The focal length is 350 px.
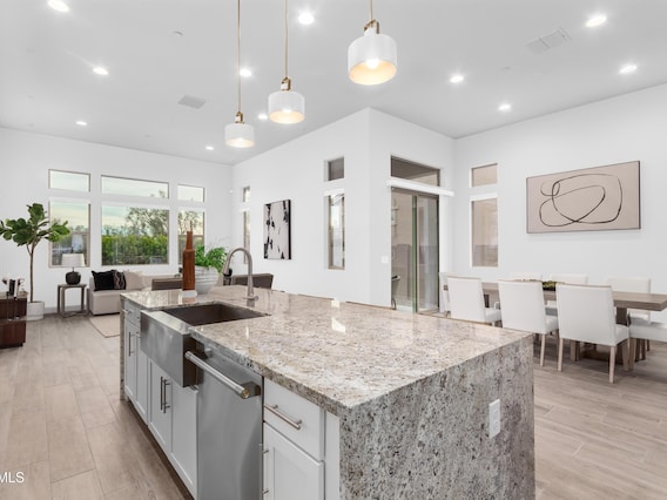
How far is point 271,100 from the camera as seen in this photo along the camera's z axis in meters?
2.37

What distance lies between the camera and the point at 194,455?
1609 millimetres

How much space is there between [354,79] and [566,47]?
10.7 feet

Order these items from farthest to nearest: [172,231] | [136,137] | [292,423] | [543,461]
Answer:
[172,231], [136,137], [543,461], [292,423]

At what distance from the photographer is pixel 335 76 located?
4467mm

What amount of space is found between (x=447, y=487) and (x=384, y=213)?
4792mm

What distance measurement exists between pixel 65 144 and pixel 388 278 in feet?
22.2

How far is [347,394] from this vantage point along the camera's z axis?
0.86m

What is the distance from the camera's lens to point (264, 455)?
43.7 inches

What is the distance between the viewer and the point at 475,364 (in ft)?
3.95

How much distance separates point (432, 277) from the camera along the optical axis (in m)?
6.95

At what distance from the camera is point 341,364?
43.0 inches

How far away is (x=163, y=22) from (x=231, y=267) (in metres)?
6.16

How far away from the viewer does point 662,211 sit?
481 centimetres

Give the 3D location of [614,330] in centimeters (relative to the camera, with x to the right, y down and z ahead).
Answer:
(255, 73, 335)

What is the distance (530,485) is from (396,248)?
4.77 metres

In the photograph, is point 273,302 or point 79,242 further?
point 79,242

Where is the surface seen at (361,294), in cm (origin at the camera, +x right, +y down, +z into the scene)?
(42, 68, 552)

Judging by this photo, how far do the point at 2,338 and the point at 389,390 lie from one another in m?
5.39

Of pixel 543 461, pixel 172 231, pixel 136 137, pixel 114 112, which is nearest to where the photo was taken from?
pixel 543 461

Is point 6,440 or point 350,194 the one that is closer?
point 6,440

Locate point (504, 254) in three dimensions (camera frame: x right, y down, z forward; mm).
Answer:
(2950, 73, 6306)

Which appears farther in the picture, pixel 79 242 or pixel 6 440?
pixel 79 242
